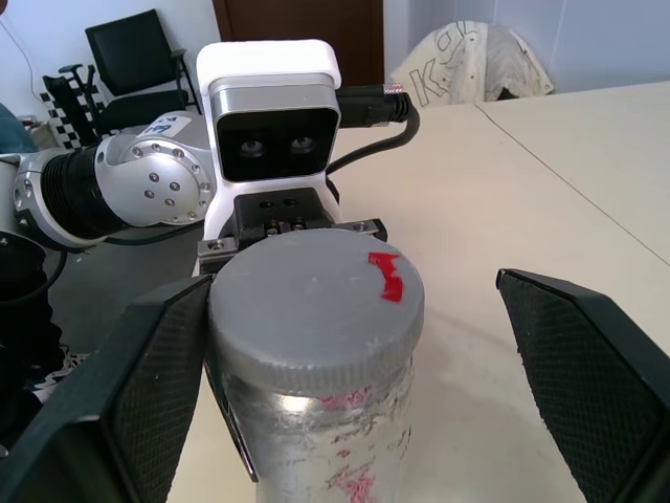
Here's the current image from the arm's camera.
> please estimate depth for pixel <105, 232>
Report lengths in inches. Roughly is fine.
10 in
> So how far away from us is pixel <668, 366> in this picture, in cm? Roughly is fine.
6 cm
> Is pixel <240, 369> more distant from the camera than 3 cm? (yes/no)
yes
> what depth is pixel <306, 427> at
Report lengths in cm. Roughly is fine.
8 cm
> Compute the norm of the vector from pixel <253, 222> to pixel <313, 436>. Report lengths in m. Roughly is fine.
0.08 m
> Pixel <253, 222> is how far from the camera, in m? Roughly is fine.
0.15 m
